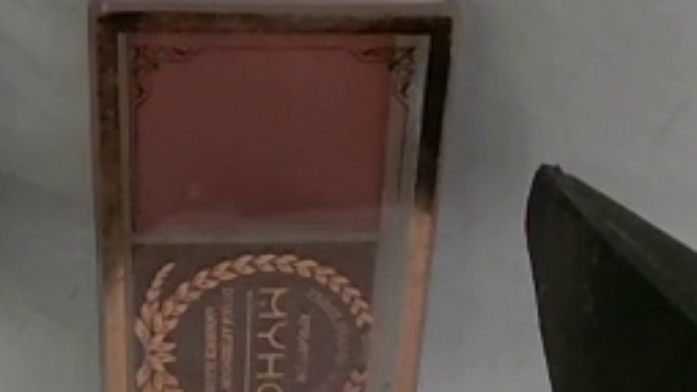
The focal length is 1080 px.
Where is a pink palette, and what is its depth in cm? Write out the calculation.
Location: (270, 119)
Endpoints: (106, 299), (424, 294)
Size in pixels = √((424 − 106)² + (299 − 294)²) = 318 px
Real size ≈ 4.6 cm
Depth = focal length × real size / size in pixels = 1080 × 4.6 / 318 = 15.6 cm
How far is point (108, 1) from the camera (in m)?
0.136
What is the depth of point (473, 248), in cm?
16.2
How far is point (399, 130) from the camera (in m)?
0.144
